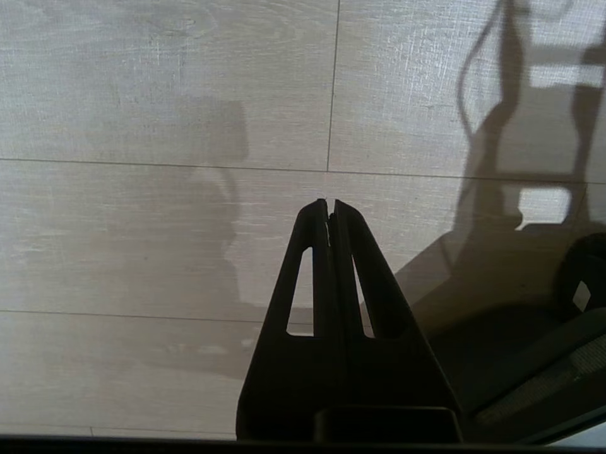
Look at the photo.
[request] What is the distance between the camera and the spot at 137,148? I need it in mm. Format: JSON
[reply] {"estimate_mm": 434}
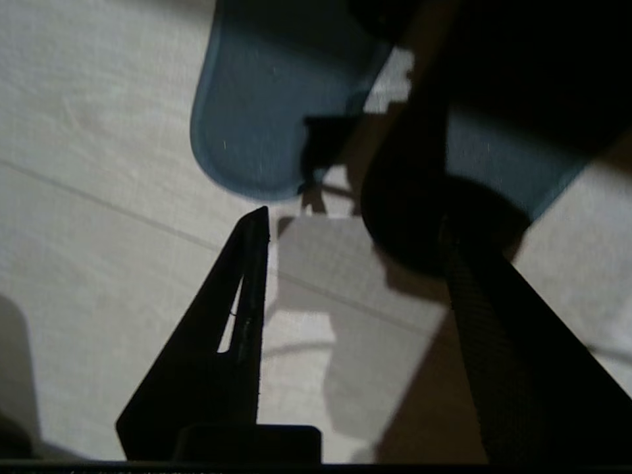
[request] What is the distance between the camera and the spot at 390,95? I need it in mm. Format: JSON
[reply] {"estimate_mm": 202}
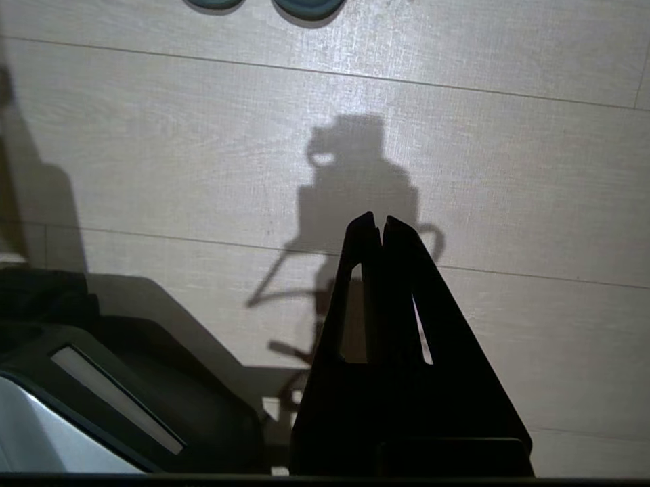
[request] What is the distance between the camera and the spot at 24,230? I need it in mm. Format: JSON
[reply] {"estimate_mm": 510}
